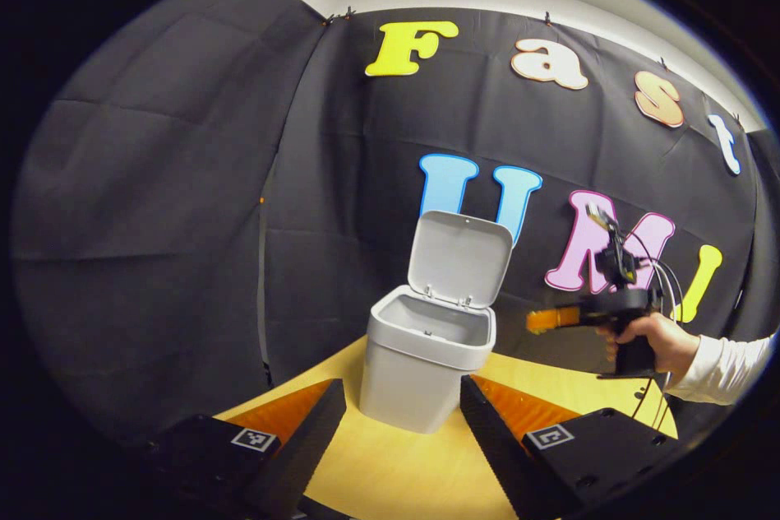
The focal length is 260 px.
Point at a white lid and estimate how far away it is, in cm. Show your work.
Position in the image: (463, 243)
Endpoints: (413, 247), (505, 270)
Span in the image = √((505 - 413)² + (270 - 247)²) = 95 px
Real span ≈ 19.4 cm
Depth = focal length × real span / span in the image = 260 × 19.4 / 95 = 53.1 cm
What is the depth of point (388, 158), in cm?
72.7
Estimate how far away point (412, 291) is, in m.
0.561
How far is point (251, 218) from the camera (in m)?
0.708
